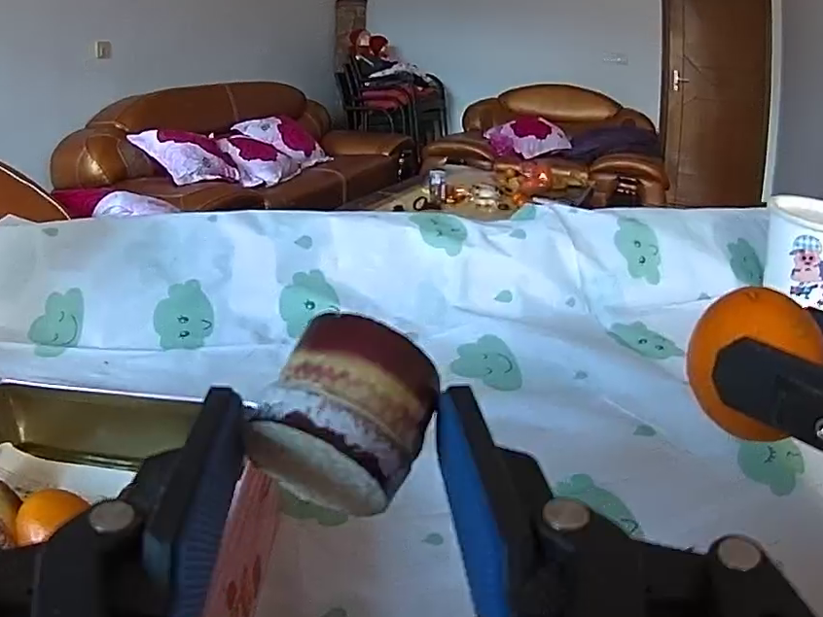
(1) Is the small layered cake narrow enough for gripper fingers that max out at 5 centimetres? Return a boolean.
Solution: true
(2) Move the open pink tin located at (46, 444), not the camera: which way, horizontally, gets it centred in the image?
Solution: right
(3) Okay, so there's the small layered cake. Is the open pink tin located at (46, 444) farther from the camera than that, or closer?
Solution: farther
(4) To end up at the open pink tin located at (46, 444), should the small layered cake be nudged left or right?
Solution: left
